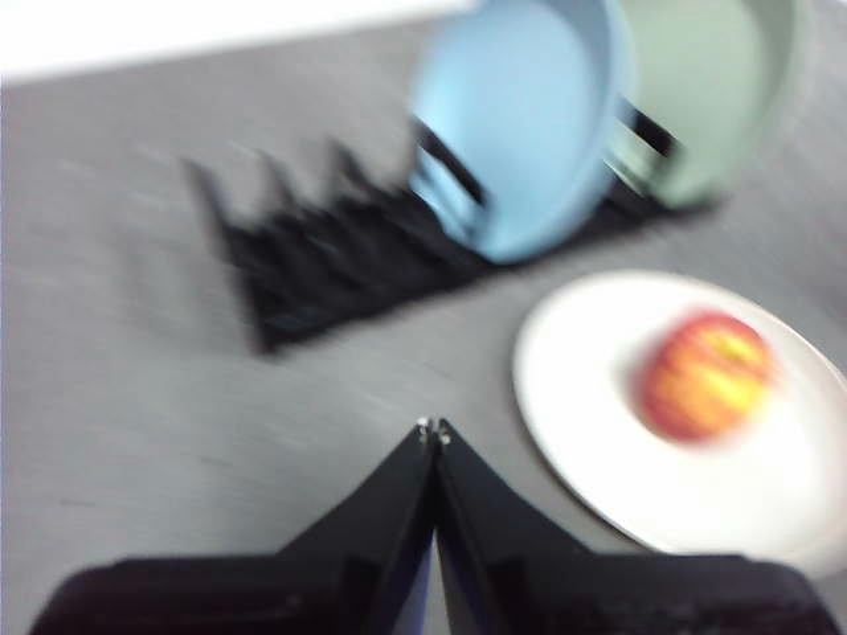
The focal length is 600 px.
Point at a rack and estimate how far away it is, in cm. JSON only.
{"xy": [332, 258], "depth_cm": 44.1}
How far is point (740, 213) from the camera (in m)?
0.528
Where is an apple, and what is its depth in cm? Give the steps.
Location: (704, 377)
Edges: (664, 434), (751, 329)
Apparent size = √((751 - 664)² + (434 - 329)²) = 136 px
True size ≈ 7.7 cm
Distance from the camera = focal length × true size / apparent size = 600 × 7.7 / 136 = 34.0 cm
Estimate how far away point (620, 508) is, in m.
0.333
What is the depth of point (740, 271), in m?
0.478
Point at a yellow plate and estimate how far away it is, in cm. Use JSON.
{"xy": [596, 438], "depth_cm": 36.2}
